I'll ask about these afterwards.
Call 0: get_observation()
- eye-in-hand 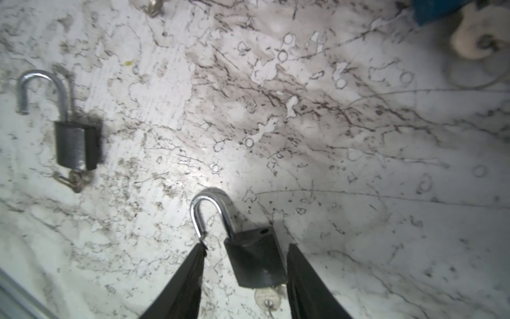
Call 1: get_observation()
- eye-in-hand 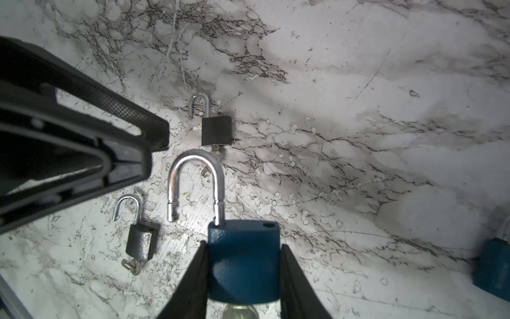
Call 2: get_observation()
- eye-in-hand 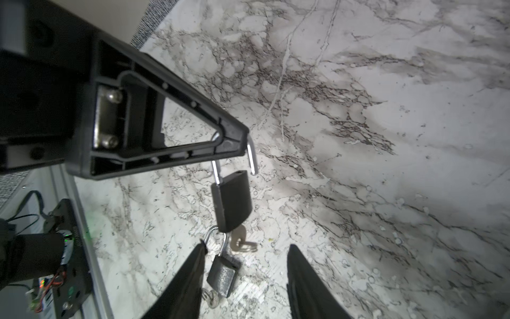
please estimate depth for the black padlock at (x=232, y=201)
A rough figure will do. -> 4 inches.
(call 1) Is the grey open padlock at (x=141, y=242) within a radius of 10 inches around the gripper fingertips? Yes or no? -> Yes.
